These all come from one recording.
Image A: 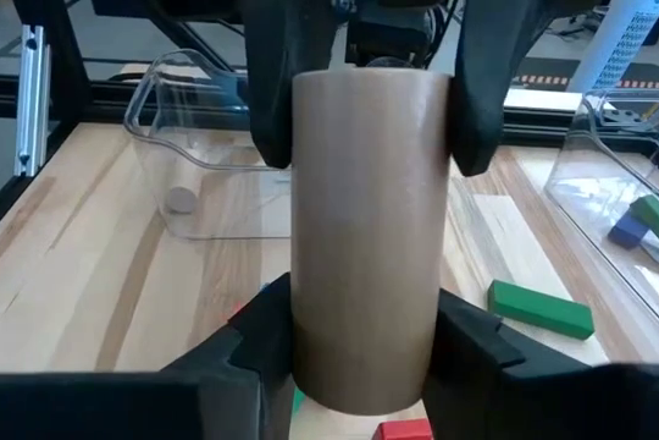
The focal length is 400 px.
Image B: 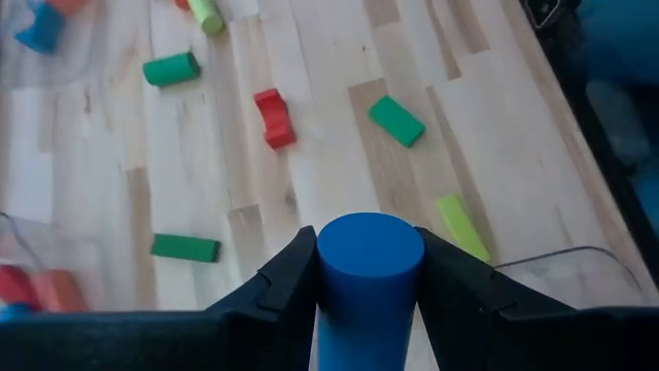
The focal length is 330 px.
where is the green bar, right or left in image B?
left

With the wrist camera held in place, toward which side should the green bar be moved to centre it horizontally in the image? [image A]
left

